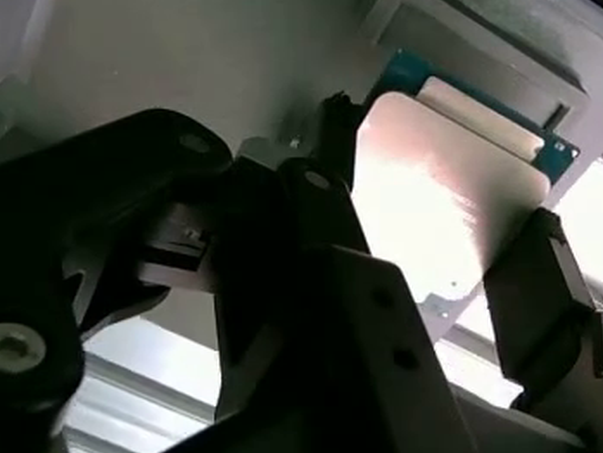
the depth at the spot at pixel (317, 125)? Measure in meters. 0.141
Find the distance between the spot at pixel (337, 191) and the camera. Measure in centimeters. 11.5
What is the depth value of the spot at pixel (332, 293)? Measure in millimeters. 86
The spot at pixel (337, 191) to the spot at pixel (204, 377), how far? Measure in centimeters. 14.8
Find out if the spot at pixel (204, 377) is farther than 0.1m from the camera yes
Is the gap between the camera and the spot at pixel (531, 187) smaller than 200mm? yes
